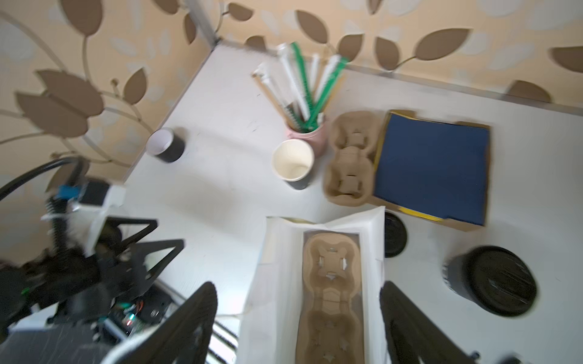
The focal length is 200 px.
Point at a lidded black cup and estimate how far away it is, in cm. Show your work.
Pixel: (490, 281)
Opposite edges: (477, 304), (508, 250)
Apparent size = √((508 − 477)² + (304 − 250)²) = 62 px
Real size ≈ 8.7 cm
Distance from the camera = focal length × real size / apparent size = 200 × 8.7 / 62 = 28.1 cm
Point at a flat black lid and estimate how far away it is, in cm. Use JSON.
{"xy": [394, 234], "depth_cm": 42.4}
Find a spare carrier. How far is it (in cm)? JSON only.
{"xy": [349, 161], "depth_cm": 45.0}
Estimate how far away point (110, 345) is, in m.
0.451
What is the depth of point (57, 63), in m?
0.480
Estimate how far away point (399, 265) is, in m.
0.416
